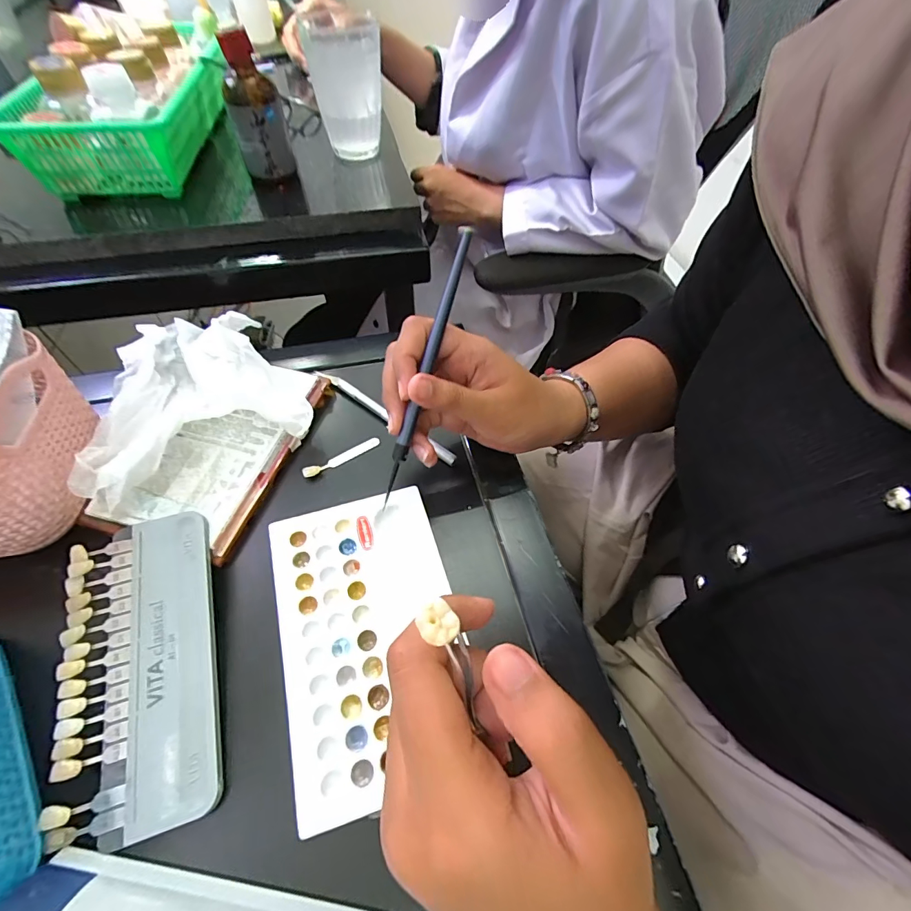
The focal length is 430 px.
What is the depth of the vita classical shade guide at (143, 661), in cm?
20.9
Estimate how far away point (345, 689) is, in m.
0.226
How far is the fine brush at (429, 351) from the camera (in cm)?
23.6
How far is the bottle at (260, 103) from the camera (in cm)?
35.7
